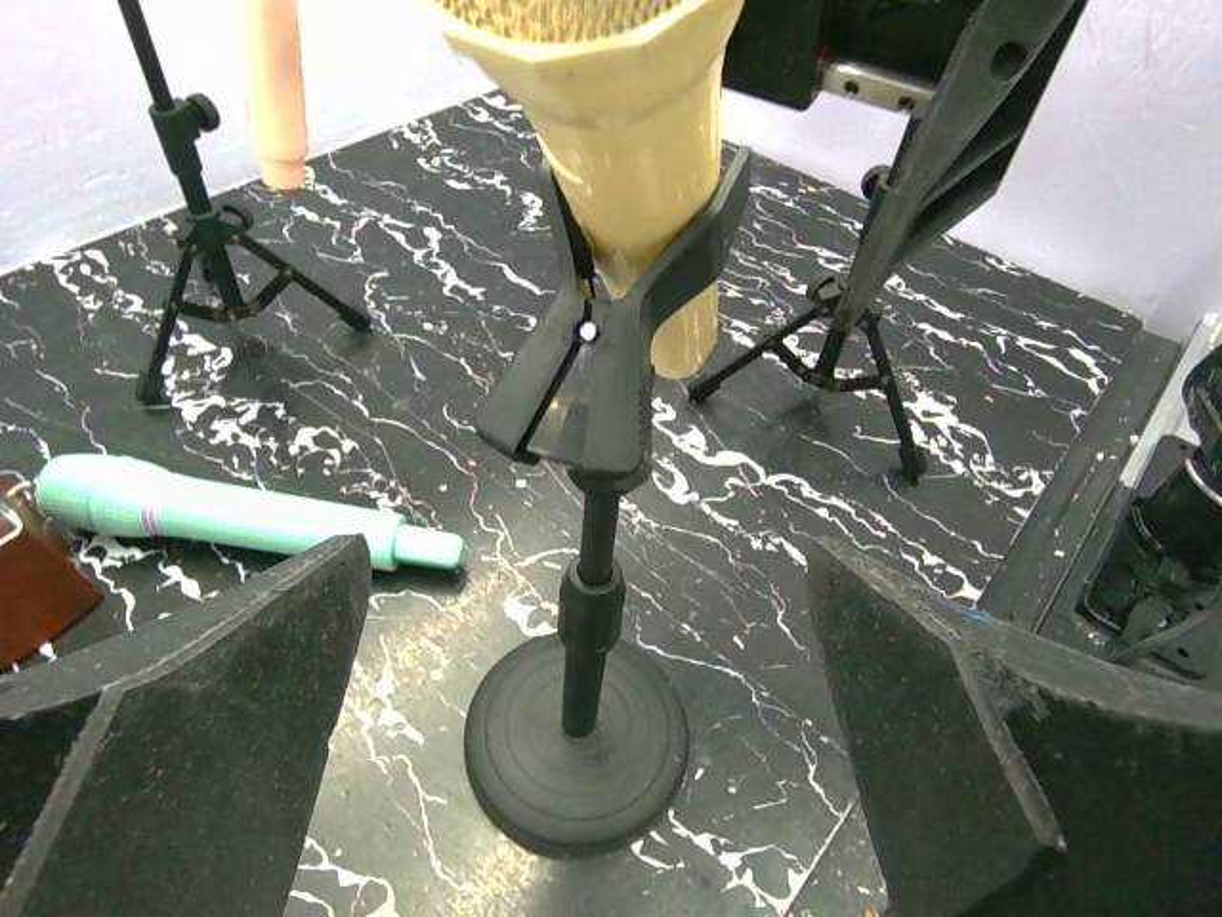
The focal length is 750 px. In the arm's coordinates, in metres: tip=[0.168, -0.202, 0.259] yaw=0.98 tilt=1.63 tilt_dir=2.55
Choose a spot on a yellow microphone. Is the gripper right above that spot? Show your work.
Yellow microphone: pixel (613, 81)
Going straight down, the gripper lands at: (547, 883)
Offset right in the picture ≈ -0.002 m
Offset up in the picture ≈ 0.012 m
Picture right, in the arm's axes = (cos(yaw), sin(yaw)) = (cos(0.98), sin(0.98)) = (0.557, 0.830)
Picture up, in the arm's axes = (-sin(yaw), cos(yaw)) = (-0.830, 0.557)
Move = offset right × picture right + offset up × picture up = -0.002 × (0.557, 0.830) + 0.012 × (-0.830, 0.557) = (-0.011, 0.005) m
New position = tip + move = (0.168, -0.202) + (-0.011, 0.005) = (0.157, -0.197) m
Length of the move = √((-0.011)² + 0.005²) = 0.012 m
Lined up (within 0.02 m)? 0.012 < 0.02, so yes
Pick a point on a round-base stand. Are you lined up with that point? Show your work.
Round-base stand: pixel (566, 797)
Going straight down, the gripper lands at: (547, 883)
Offset right in the picture ≈ 0.007 m
Offset up in the picture ≈ 0.032 m
Picture right, in the arm's axes = (cos(yaw), sin(yaw)) = (cos(0.98), sin(0.98)) = (0.557, 0.830)
Picture up, in the arm's axes = (-sin(yaw), cos(yaw)) = (-0.830, 0.557)
Move = offset right × picture right + offset up × picture up = 0.007 × (0.557, 0.830) + 0.032 × (-0.830, 0.557) = (-0.023, 0.024) m
New position = tip + move = (0.168, -0.202) + (-0.023, 0.024) = (0.145, -0.178) m
Length of the move = √((-0.023)² + 0.024²) = 0.033 m
Lined up (within 0.02 m)? 0.033 ≥ 0.02, so no
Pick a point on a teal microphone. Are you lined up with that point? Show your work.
Teal microphone: pixel (107, 495)
Going straight down, the gripper lands at: (547, 883)
Offset right in the picture ≈ -0.249 m
Offset up in the picture ≈ 0.175 m
Picture right, in the arm's axes = (cos(yaw), sin(yaw)) = (cos(0.98), sin(0.98)) = (0.557, 0.830)
Picture up, in the arm's axes = (-sin(yaw), cos(yaw)) = (-0.830, 0.557)
Move = offset right × picture right + offset up × picture up = -0.249 × (0.557, 0.830) + 0.175 × (-0.830, 0.557) = (-0.284, -0.109) m
New position = tip + move = (0.168, -0.202) + (-0.284, -0.109) = (-0.116, -0.311) m
Length of the move = √((-0.284)² + (-0.109)²) = 0.304 m
Lined up (within 0.02 m)? 0.304 ≥ 0.02, so no
